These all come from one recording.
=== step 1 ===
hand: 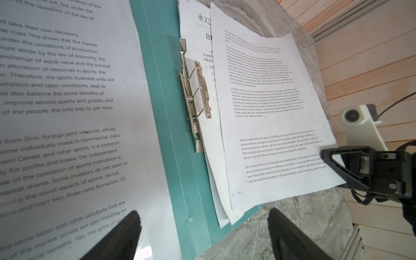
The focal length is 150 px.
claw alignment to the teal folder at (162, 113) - 4.7 cm left / 3.2 cm up
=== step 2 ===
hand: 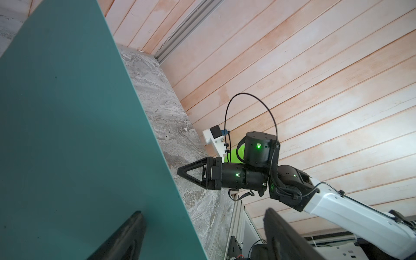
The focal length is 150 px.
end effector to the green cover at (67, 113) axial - 4.0 cm
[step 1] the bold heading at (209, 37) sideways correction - 1.1 cm right
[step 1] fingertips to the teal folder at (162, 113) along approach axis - 9.8 cm
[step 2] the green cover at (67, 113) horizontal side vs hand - left
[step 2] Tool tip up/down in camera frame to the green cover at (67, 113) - up
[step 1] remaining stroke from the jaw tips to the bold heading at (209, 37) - 21.0 cm
